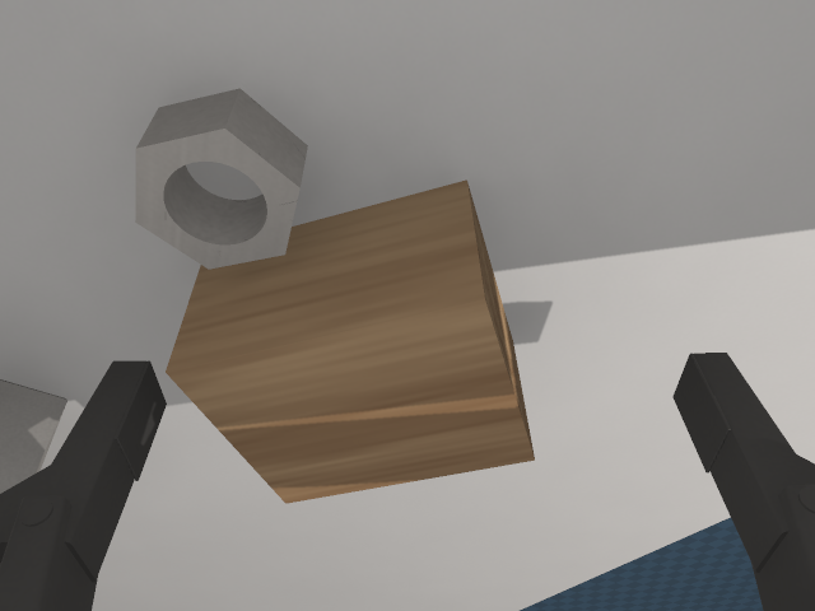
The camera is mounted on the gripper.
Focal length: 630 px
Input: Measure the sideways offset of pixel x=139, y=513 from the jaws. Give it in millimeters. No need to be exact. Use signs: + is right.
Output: -90
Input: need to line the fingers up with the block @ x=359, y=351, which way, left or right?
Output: left
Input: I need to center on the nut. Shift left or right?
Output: left
